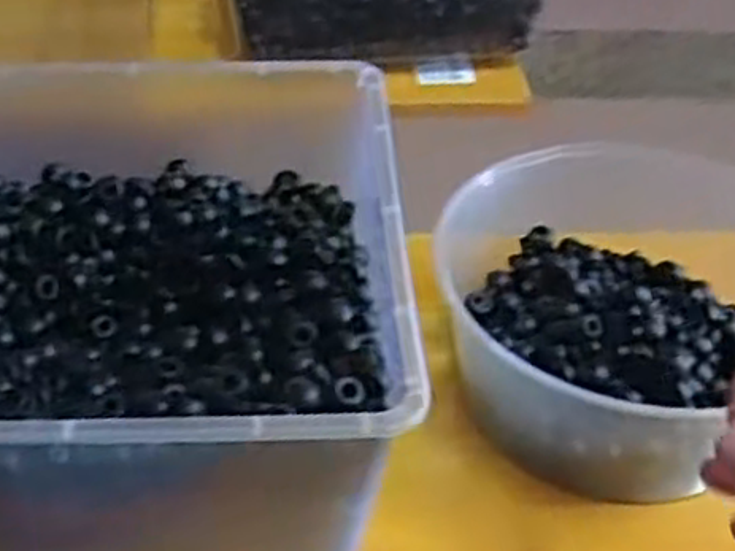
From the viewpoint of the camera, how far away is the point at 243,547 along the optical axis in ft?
1.82

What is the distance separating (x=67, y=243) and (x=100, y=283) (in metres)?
0.03

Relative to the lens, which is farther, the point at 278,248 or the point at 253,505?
the point at 278,248

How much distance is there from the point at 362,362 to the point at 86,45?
20.36 inches

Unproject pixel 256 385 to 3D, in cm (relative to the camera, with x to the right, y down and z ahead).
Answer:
(-5.3, 5.2, 51.7)

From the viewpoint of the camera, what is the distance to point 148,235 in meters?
0.65

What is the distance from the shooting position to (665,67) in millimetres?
1814

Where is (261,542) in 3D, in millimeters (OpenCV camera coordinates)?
(-55, 137, 553)

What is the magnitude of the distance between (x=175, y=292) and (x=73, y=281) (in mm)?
60

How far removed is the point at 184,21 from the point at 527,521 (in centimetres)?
57.6

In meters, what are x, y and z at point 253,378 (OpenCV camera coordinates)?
(-0.055, 0.050, 0.523)

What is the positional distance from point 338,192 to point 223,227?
88mm

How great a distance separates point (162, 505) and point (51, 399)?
7.8 cm

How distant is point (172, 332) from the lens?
0.61 m

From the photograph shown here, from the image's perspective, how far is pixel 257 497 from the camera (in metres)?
0.55

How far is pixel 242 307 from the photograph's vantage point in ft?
1.99

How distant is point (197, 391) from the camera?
514 mm

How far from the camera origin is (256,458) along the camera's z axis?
54.3 cm

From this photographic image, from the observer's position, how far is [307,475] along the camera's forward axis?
0.54 metres
